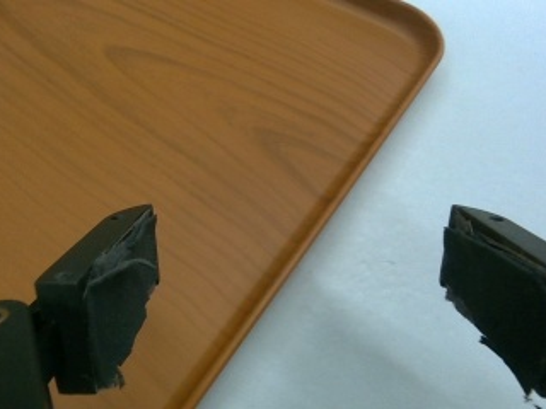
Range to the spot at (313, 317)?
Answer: About 14.0 cm.
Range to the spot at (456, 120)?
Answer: About 19.0 cm.
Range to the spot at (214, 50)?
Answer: About 20.3 cm.
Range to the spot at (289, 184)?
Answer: About 16.3 cm.
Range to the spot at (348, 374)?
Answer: About 13.1 cm.
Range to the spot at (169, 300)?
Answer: About 13.8 cm.
